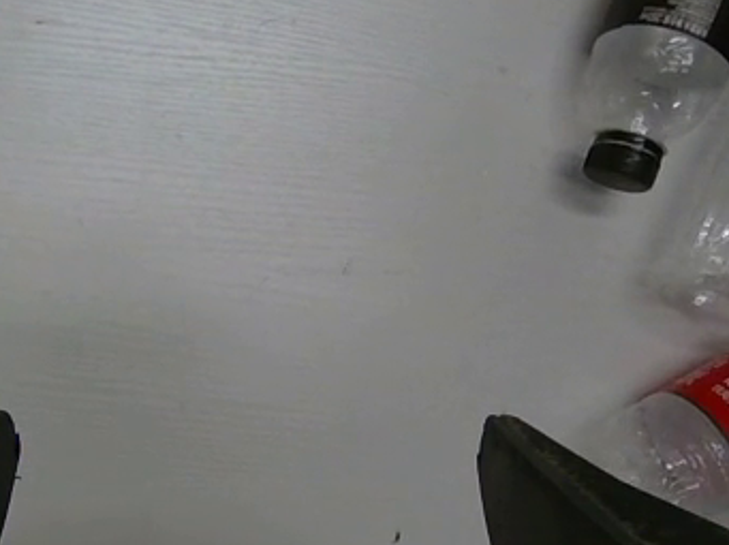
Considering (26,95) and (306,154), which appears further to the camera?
(306,154)

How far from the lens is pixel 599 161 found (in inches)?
15.62

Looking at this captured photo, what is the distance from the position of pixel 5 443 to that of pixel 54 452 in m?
0.229

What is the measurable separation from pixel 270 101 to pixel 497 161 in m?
0.113

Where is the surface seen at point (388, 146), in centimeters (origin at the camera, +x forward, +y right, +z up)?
(39.8, 1.0, 5.8)

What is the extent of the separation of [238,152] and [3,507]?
0.837 feet

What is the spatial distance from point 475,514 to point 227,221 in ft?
0.619

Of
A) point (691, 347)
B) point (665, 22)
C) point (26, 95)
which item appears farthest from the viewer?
point (691, 347)

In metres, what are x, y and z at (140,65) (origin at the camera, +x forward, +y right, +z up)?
(0.363, -0.098, 0.090)

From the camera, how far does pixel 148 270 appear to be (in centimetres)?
36.6

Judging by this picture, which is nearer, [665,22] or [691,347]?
[665,22]

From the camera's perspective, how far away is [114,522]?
0.363 metres

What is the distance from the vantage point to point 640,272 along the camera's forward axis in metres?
0.440

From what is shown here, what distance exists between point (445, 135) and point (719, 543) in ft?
1.081

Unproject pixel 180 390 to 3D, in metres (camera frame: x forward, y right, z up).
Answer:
(0.371, -0.083, -0.053)

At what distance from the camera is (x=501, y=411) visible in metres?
0.419

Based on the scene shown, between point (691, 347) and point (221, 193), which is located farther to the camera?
point (691, 347)

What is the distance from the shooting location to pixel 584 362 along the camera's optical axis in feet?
1.417

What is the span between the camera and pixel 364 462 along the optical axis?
398 mm

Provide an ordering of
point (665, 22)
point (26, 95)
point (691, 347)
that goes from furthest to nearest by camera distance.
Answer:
1. point (691, 347)
2. point (665, 22)
3. point (26, 95)

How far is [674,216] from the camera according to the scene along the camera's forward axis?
1.458 ft

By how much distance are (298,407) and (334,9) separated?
182 millimetres

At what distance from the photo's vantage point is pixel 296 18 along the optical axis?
1.258 feet
